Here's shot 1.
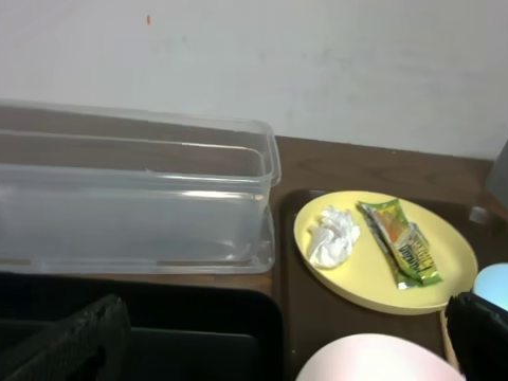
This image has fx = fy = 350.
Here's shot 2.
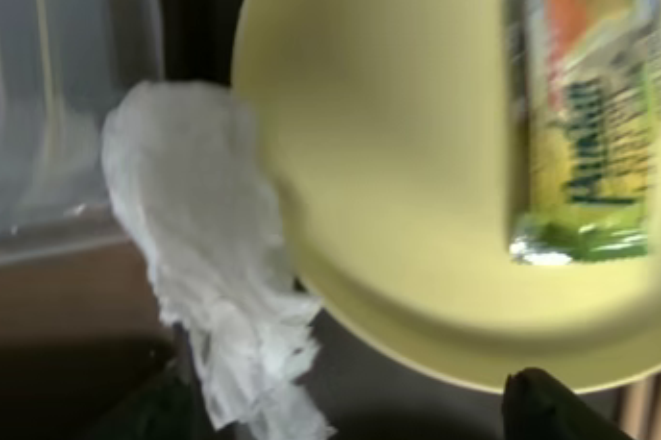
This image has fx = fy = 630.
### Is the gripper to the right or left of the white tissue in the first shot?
left

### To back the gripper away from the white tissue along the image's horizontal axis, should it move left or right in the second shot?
right

